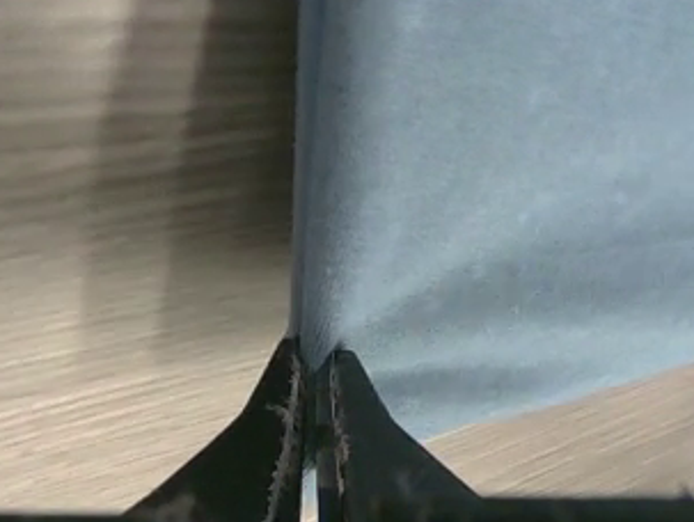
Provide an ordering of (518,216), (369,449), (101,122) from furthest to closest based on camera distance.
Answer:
1. (518,216)
2. (101,122)
3. (369,449)

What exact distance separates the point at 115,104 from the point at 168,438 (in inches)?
3.17

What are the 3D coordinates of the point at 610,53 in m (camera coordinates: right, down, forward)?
(0.054, -0.043, 0.185)

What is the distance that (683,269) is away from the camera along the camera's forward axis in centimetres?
23.7

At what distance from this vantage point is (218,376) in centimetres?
19.0

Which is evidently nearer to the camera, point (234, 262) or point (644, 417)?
point (234, 262)

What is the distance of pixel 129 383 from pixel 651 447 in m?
0.26

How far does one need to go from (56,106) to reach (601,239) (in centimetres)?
12.9

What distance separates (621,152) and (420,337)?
0.207ft

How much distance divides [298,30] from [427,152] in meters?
0.03

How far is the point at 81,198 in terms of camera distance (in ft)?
0.48

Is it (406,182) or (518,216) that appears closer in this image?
(406,182)

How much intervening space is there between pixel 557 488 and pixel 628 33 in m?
0.20

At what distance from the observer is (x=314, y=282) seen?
16.2cm

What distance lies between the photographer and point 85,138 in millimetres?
141

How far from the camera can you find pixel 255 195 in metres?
0.17

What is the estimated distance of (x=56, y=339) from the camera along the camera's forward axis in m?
0.16

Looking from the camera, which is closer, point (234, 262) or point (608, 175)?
point (234, 262)

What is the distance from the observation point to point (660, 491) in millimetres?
403

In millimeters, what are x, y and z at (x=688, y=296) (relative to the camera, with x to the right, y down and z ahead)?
(92, 10, 244)

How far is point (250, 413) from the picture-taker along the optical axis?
0.11 meters

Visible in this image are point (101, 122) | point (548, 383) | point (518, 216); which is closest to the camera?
point (101, 122)

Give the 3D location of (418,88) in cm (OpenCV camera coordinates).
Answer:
(1.2, -3.1, 15.9)
